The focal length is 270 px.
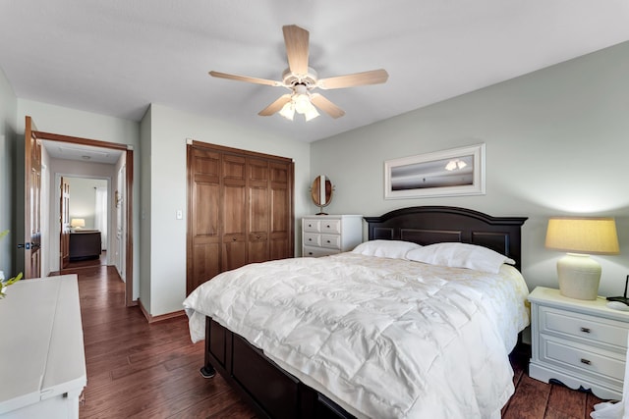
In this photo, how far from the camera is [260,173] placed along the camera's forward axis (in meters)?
4.21

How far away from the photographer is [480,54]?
7.14ft

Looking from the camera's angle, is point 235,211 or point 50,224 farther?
point 50,224

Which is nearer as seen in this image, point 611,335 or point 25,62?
point 611,335

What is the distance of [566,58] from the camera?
7.34ft

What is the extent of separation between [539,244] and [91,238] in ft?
29.3

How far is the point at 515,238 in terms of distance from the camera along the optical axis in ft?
8.18

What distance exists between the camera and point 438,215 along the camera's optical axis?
305 centimetres

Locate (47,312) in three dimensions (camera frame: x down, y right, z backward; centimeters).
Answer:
(47, -123, -123)

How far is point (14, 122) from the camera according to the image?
2844mm

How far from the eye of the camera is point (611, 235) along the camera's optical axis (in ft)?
6.04

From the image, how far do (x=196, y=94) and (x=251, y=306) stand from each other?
94.1 inches

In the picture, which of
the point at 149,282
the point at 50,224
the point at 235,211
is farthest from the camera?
the point at 50,224

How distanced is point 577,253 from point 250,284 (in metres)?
2.46

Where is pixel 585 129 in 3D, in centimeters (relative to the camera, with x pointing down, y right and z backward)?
(-66, 221, -219)

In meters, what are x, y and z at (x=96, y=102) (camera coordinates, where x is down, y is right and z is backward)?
(-1.22, -2.48, -3.06)

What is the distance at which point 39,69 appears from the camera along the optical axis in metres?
2.36

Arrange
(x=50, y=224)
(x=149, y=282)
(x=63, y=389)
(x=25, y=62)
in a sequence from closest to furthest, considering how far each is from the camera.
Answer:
(x=63, y=389), (x=25, y=62), (x=149, y=282), (x=50, y=224)

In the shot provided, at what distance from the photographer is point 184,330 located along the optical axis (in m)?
2.91

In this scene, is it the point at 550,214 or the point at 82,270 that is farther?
the point at 82,270

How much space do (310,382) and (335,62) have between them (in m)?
2.26

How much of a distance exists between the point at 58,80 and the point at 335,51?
2652 millimetres

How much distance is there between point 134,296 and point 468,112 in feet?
15.5
